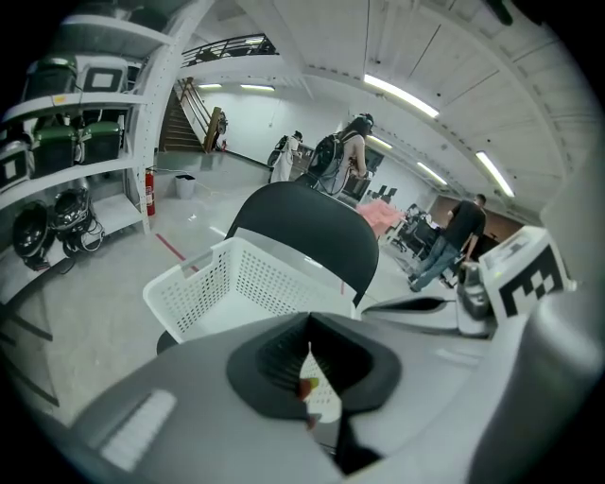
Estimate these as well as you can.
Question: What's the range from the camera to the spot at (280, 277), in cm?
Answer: 35.2 cm

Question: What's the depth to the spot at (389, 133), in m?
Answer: 3.382 m

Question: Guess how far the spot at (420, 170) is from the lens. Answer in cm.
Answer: 404.8 cm

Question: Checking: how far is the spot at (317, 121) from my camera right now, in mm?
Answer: 3199 mm

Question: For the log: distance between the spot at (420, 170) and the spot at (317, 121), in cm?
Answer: 397.8 cm

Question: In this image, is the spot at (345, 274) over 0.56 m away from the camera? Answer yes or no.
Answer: no

